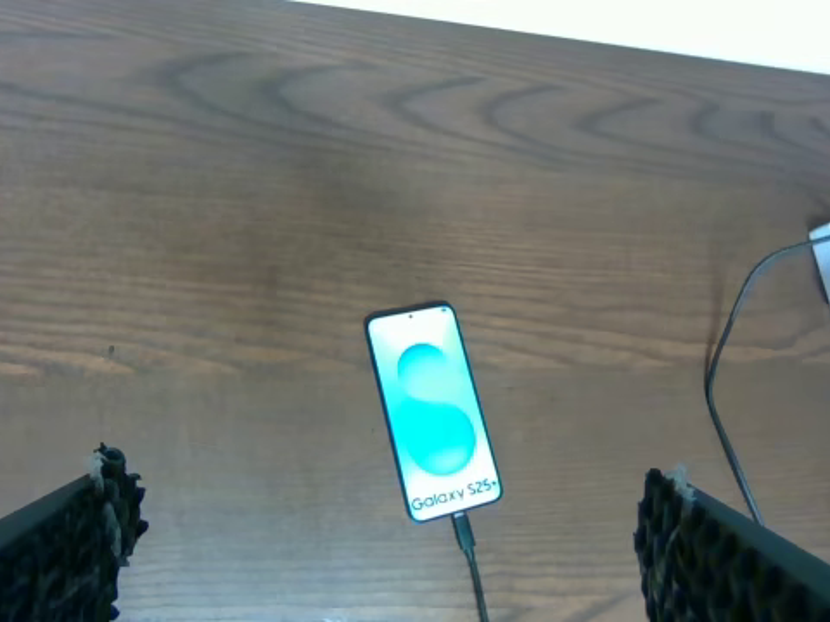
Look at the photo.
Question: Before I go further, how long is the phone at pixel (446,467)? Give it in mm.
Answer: About 158 mm.

